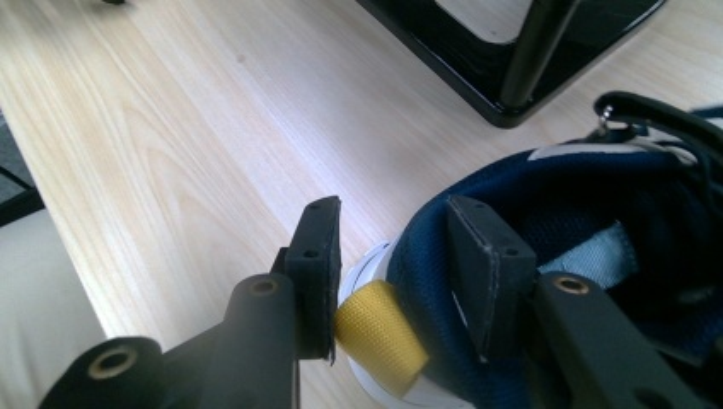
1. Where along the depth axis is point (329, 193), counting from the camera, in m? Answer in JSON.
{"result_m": 0.20}
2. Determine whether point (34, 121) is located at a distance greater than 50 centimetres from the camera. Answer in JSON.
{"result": false}
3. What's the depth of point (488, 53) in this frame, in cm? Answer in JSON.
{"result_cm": 21}
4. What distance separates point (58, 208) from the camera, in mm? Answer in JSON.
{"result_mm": 222}
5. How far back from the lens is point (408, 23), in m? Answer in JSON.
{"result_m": 0.22}
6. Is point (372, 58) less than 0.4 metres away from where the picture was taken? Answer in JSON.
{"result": true}
